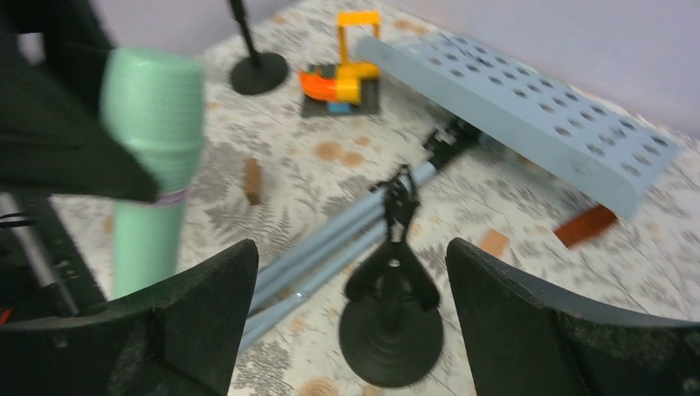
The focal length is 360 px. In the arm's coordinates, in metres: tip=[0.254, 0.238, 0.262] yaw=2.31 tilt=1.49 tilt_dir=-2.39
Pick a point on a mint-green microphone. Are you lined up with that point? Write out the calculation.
Mint-green microphone: pixel (152, 105)
Going straight down, the gripper lands at: (359, 288)
Offset right in the image ≈ -0.081 m
Offset up in the image ≈ 0.048 m
Image right, in the arm's axes = (cos(yaw), sin(yaw)) = (cos(2.31), sin(2.31)) = (-0.674, 0.739)
Image up, in the arm's axes = (-sin(yaw), cos(yaw)) = (-0.739, -0.674)
Move = offset right × image right + offset up × image up = -0.081 × (-0.674, 0.739) + 0.048 × (-0.739, -0.674) = (0.019, -0.092) m
Target = tip + move = (0.254, 0.238) + (0.019, -0.092) = (0.273, 0.146) m
Distance to move = √(0.019² + (-0.092)²) = 0.094 m
Lined up (within 0.02 m)? 0.094 ≥ 0.02, so no
